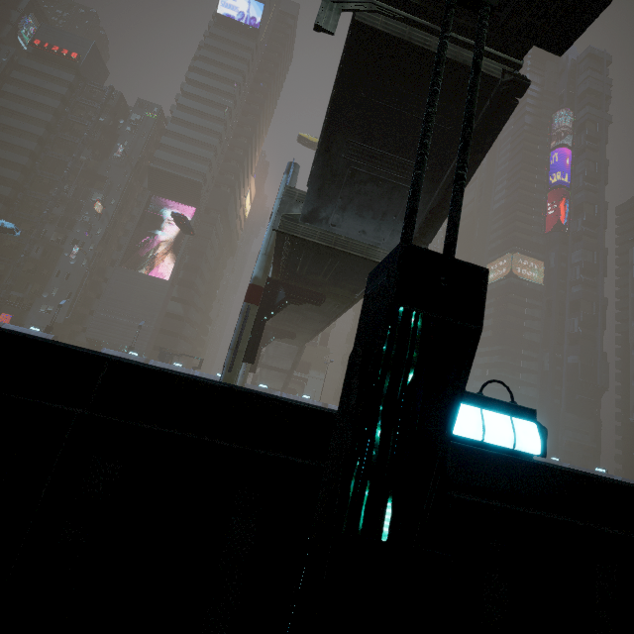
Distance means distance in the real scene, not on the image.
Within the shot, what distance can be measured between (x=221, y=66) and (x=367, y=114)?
6991 centimetres

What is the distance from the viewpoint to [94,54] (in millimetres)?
59844

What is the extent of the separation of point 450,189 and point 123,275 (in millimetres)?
55727

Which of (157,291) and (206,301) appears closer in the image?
(157,291)

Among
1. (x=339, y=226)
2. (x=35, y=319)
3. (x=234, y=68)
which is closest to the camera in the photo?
(x=339, y=226)

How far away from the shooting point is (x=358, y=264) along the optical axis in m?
13.8

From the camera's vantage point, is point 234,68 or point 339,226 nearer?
point 339,226

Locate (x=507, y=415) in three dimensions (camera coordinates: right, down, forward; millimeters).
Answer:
(1608, 831, 2674)

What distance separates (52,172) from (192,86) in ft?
96.6

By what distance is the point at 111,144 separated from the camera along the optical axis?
61.6 m

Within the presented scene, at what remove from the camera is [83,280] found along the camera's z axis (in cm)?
5338

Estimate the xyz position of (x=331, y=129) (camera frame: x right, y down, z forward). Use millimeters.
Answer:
(443, -5792, 9781)

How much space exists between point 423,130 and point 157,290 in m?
57.9

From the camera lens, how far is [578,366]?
63.2 metres

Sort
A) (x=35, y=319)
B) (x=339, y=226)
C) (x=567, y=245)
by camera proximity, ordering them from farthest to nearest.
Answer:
1. (x=567, y=245)
2. (x=35, y=319)
3. (x=339, y=226)

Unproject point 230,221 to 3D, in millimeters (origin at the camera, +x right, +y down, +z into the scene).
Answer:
(-18372, -20261, 67188)

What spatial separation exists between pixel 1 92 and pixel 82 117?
1367 centimetres

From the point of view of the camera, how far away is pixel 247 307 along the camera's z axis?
16.6m

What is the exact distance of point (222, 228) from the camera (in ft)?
222

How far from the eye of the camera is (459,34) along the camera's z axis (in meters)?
8.36

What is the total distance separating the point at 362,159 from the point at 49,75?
77.0 metres

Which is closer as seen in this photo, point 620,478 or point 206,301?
point 620,478

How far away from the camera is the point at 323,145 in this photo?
10.1 m
